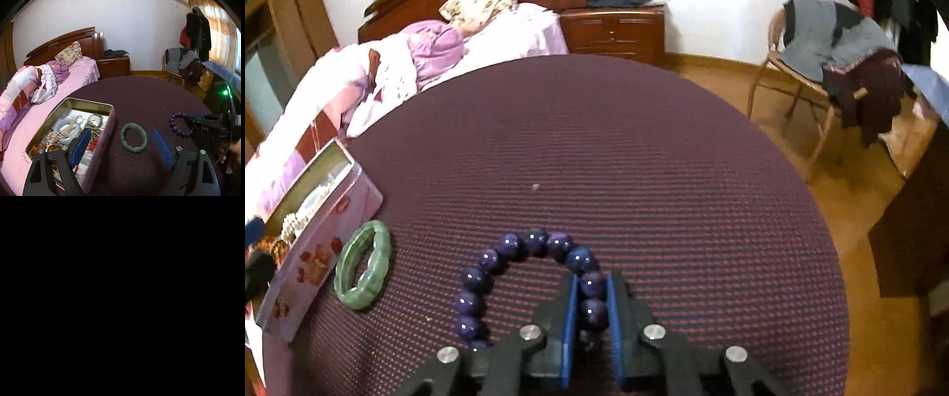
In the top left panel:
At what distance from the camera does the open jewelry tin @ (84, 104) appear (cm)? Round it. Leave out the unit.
23
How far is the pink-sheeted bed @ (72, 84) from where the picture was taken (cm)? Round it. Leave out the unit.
74
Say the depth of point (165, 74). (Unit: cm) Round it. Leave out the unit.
154
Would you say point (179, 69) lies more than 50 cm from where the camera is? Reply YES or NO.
YES
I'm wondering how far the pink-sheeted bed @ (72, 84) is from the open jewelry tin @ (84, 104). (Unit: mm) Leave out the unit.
635
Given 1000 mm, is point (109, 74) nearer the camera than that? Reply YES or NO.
NO
